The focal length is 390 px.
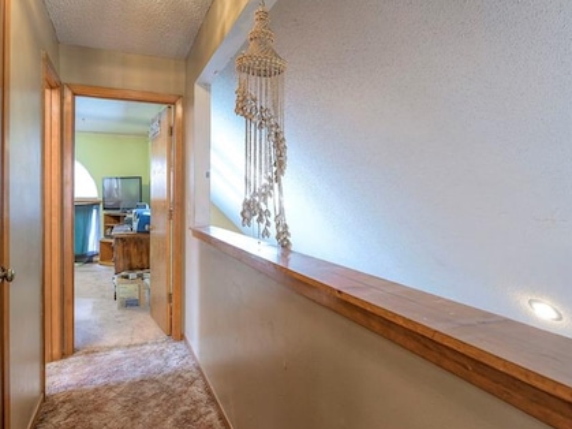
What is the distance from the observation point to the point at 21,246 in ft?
6.00

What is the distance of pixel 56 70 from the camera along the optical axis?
8.82ft

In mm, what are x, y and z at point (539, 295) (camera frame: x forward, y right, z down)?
(2410, 1640, 520)

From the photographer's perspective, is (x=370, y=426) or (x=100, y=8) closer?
(x=370, y=426)

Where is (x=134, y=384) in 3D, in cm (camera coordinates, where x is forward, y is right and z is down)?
(255, -94, 106)

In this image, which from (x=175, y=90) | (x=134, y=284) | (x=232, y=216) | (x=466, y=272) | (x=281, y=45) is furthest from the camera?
(x=232, y=216)

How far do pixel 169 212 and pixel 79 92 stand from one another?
1.09m

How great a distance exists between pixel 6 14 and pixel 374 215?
2221 mm

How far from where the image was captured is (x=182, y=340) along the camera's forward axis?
126 inches

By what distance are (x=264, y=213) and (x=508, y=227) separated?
1.43 m

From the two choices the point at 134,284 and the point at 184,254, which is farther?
the point at 134,284

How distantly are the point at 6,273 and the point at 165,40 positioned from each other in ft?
6.17

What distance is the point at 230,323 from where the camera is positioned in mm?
1971

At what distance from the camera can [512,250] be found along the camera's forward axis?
2206 millimetres

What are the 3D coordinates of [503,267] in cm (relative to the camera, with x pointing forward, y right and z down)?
(235, 137, 33)

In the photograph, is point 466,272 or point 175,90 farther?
point 175,90

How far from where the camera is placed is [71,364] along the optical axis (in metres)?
2.86

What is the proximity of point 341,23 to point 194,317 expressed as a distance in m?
2.15

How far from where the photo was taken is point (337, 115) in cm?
224

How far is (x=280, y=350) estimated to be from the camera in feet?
4.51

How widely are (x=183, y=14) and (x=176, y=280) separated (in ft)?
6.38

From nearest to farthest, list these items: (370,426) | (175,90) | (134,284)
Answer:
(370,426) < (175,90) < (134,284)

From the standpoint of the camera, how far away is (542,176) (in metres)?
1.73
